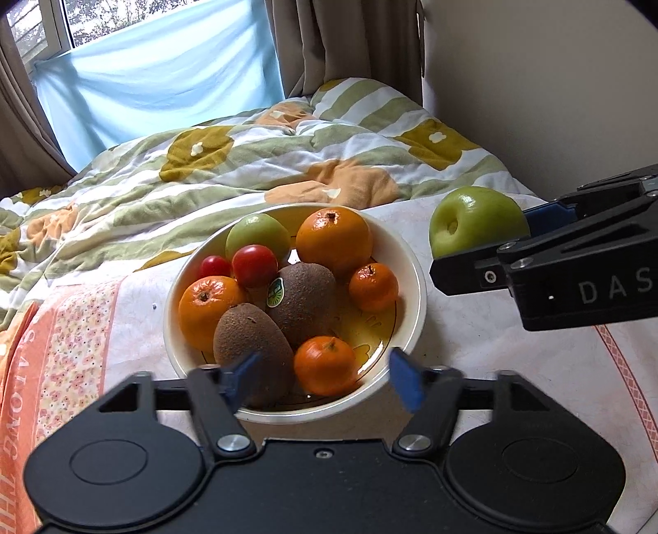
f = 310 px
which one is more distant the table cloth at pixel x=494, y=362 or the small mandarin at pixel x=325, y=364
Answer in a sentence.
The more distant is the table cloth.

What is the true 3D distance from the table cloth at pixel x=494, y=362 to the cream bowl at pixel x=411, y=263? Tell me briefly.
~4.0 inches

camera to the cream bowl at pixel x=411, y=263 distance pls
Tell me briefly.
Roughly 9.0 inches.

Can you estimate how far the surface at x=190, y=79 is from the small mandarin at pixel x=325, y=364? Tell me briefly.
Somewhere around 57.7 inches.

